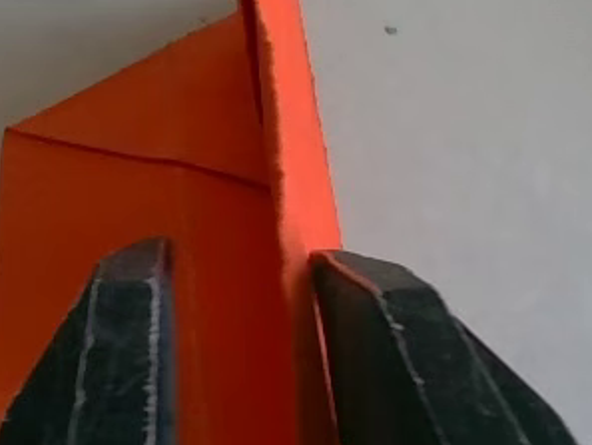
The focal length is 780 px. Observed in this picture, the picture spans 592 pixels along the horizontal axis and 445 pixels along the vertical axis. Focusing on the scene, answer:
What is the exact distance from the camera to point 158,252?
0.310 feet

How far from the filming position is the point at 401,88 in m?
0.20

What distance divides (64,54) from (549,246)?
0.12 m

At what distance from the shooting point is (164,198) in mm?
125

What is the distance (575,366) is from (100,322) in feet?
0.43

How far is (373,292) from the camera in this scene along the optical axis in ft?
0.27

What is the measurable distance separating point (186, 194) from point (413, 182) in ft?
0.24

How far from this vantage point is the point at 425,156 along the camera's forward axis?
0.19 m

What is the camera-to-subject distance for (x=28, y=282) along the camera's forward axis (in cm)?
12.1

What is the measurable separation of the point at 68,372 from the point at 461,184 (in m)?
0.14

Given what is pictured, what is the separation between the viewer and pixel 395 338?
7.4 cm

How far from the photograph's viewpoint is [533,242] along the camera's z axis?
0.633ft

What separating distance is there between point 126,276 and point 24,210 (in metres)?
0.05

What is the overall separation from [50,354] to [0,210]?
6.7 centimetres

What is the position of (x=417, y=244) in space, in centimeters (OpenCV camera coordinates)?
(2.5, 0.4, 17.2)

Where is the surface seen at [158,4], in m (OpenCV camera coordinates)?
(-0.032, -0.050, 0.175)

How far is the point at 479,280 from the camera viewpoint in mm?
176

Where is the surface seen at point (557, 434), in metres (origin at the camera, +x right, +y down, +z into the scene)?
(0.021, 0.017, 0.069)
